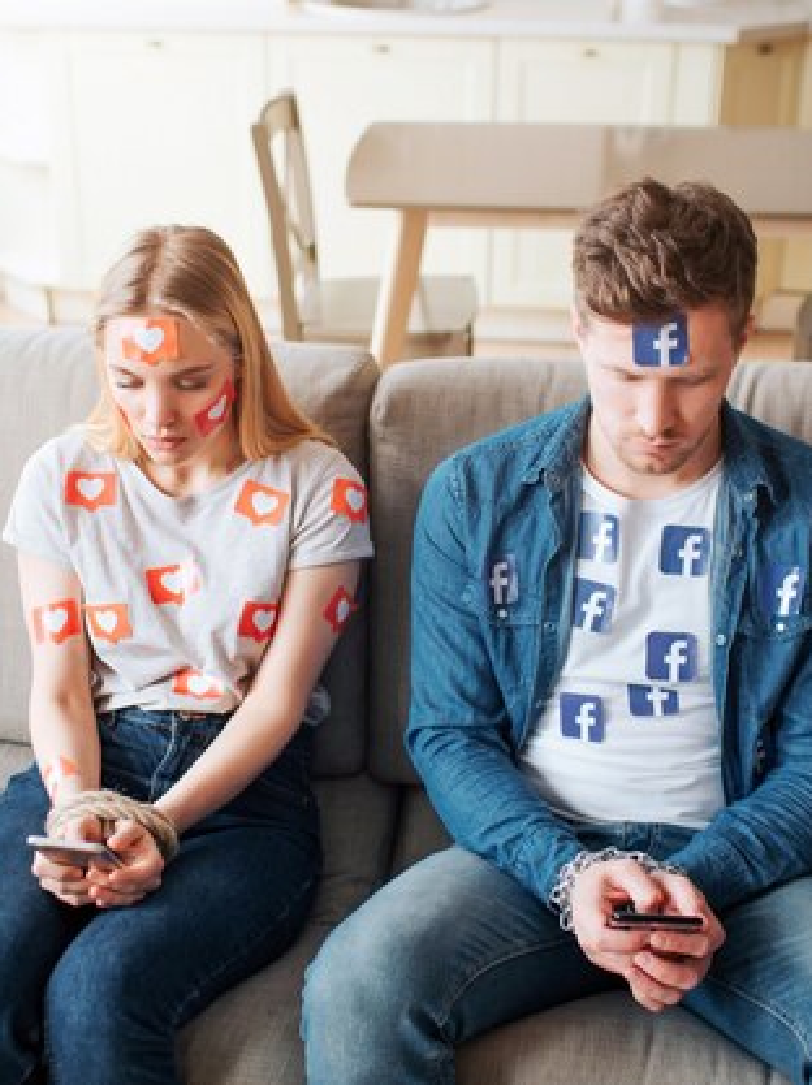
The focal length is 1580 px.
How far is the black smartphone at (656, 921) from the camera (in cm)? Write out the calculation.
Edges: (608, 918), (704, 922)
True span across the view ≈ 8.5 cm
Span in pixels = √((704 - 608)² + (922 - 918)²) = 96 px
Depth = focal length × true span / span in pixels = 1580 × 8.5 / 96 = 139.9 cm
